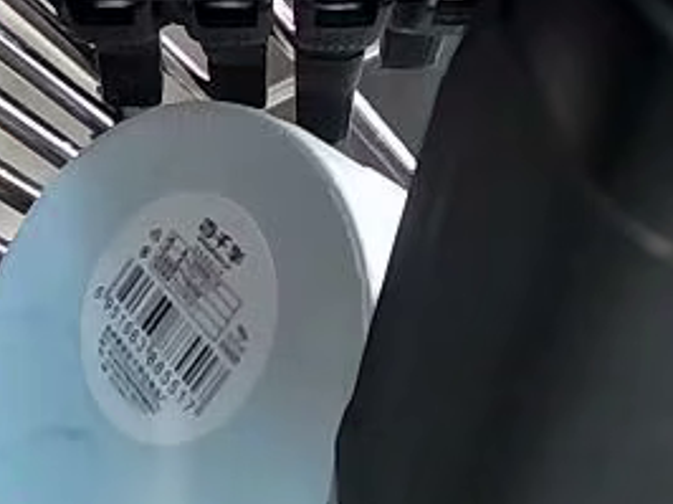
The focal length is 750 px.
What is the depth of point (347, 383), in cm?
8.9
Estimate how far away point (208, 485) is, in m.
0.10
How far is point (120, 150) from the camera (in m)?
0.12
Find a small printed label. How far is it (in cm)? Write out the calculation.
Pixel: (178, 315)
Edges: (179, 196), (179, 441)
Span in pixels = 441 − 196 = 245 px
True span ≈ 3.5 cm
Depth = focal length × true span / span in pixels = 750 × 3.5 / 245 = 10.7 cm
